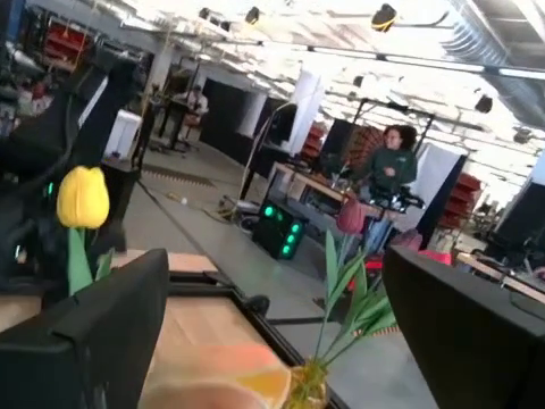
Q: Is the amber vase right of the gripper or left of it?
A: Right, judging by the image.
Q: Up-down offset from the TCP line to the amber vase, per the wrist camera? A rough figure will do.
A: Should be 13 inches down.
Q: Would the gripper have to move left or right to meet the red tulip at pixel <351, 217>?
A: Hmm, right.
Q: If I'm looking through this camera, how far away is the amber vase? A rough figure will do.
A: About 19 inches.
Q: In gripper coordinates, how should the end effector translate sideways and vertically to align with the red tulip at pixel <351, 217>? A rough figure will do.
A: It's 6 inches right and 5 inches down.
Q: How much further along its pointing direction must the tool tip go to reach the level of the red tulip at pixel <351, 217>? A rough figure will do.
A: Around 14 inches forward.
